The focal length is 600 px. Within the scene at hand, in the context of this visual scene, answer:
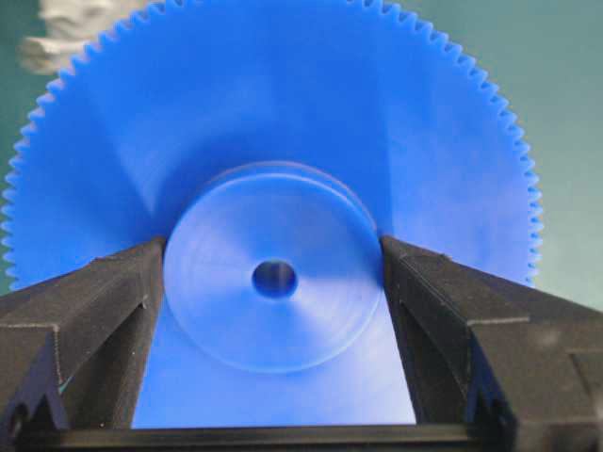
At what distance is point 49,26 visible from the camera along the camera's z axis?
295 mm

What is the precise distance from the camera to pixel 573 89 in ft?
0.967

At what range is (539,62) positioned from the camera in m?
0.292

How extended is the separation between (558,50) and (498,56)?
2.9 centimetres

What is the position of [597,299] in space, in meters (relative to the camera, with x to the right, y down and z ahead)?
(0.168, 0.043, 0.327)

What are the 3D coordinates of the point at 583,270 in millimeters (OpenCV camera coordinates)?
(158, 26, 322)

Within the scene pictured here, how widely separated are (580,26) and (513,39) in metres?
0.032

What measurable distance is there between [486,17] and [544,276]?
0.139 meters

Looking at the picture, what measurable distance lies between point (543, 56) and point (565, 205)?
0.078m

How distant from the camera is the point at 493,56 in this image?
292 millimetres

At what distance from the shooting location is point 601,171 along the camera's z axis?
30.6cm

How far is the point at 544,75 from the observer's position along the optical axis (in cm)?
29.3

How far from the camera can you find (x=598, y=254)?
1.047ft

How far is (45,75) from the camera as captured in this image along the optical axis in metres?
0.305

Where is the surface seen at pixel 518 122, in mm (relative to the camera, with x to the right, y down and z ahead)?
(115, -50, 301)

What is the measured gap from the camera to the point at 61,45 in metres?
0.289
